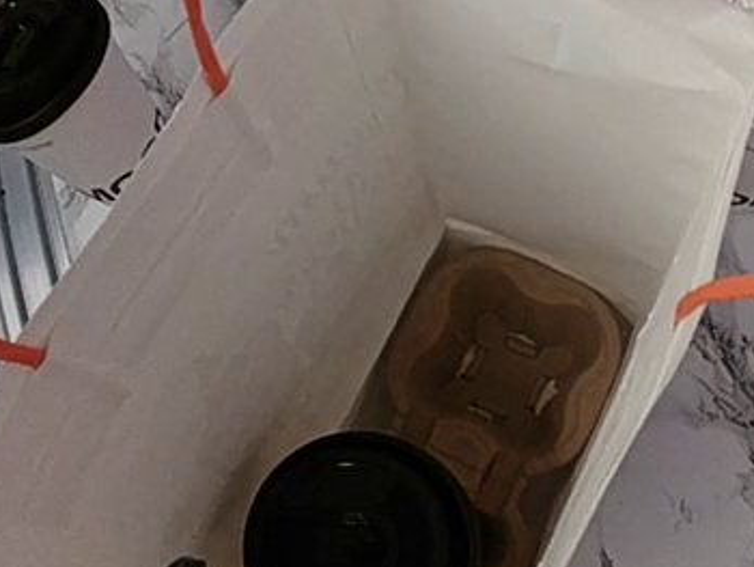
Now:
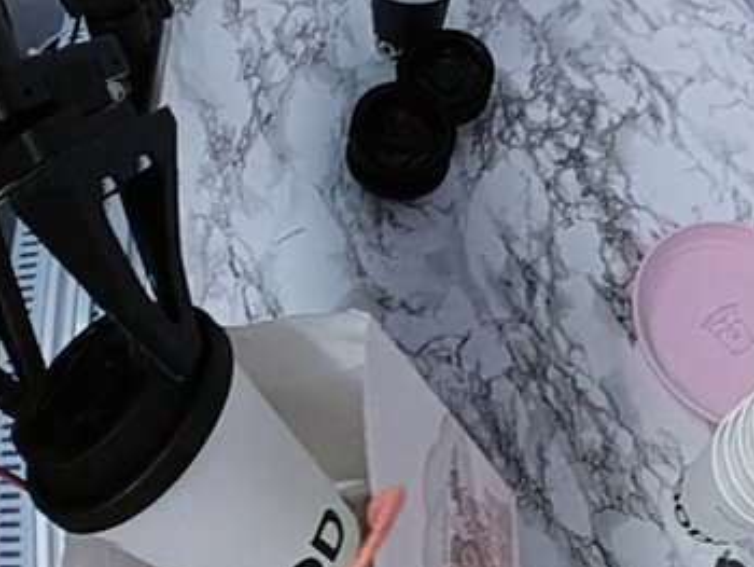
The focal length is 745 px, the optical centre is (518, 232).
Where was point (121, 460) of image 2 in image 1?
moved
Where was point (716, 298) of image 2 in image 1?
out of view
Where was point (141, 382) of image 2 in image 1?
moved
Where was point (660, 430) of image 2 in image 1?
hidden
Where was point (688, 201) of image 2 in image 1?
out of view
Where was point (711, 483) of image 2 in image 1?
hidden
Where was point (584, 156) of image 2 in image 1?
out of view
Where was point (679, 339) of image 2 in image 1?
out of view
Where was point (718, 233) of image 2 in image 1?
out of view
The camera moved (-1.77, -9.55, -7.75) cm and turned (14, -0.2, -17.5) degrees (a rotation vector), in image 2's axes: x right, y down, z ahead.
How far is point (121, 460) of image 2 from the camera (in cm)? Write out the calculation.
Same point in image 1: it moved, so can't triangulate
Estimated depth ≈ 18.3 cm
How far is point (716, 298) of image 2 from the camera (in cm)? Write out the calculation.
Same point in image 1: out of view, so can't triangulate
Estimated depth ≈ 62.7 cm
